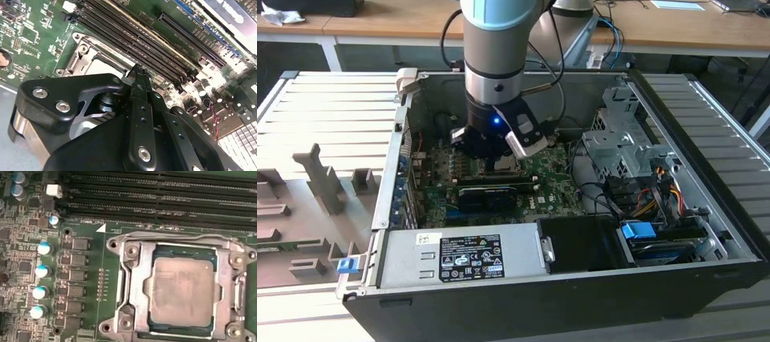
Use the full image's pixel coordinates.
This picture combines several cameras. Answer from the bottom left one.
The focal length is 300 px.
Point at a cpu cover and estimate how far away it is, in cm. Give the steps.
Pixel: (137, 289)
Edge pixels: (117, 289), (245, 295)
Size in pixels = sqrt((245 - 117)^2 + (295 - 289)^2) = 128 px
Actual size: about 8.3 cm
Depth = focal length * actual size / size in pixels = 300 * 8.3 / 128 = 19.5 cm
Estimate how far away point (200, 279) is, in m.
0.191
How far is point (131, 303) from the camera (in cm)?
19.1
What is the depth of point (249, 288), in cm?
19.9
